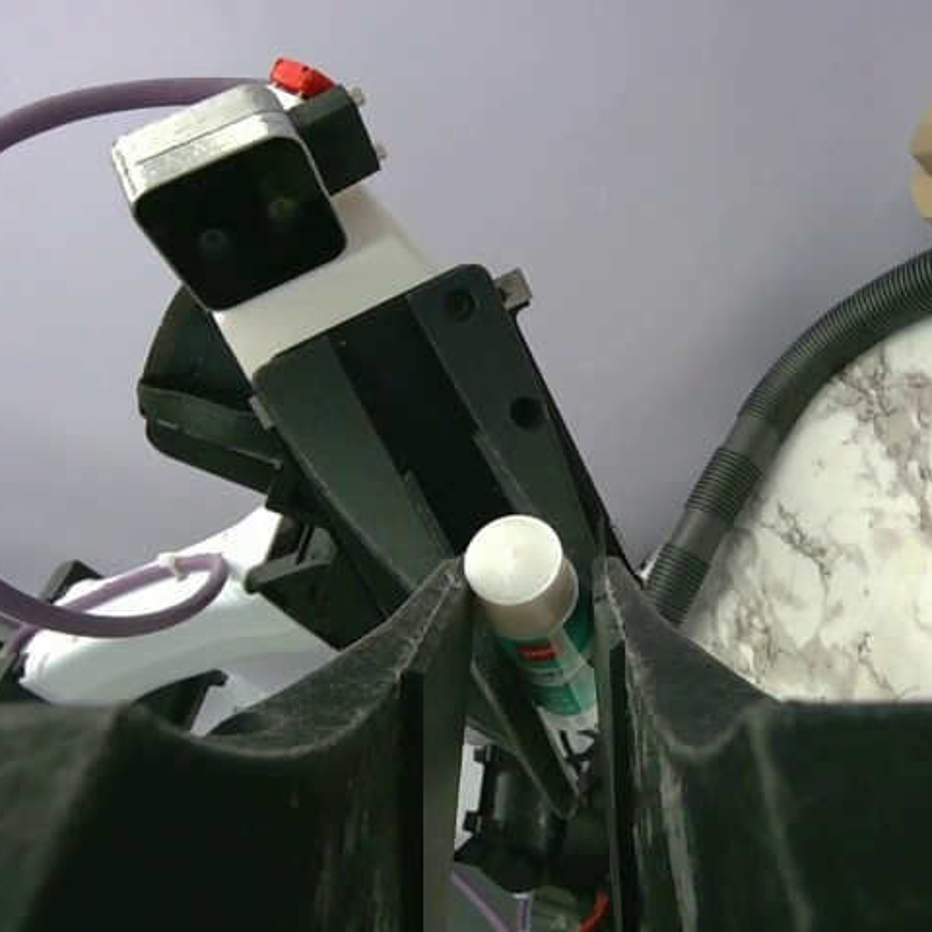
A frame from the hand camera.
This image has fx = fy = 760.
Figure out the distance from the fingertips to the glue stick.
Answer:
The separation between the fingertips and the glue stick measures 18 mm.
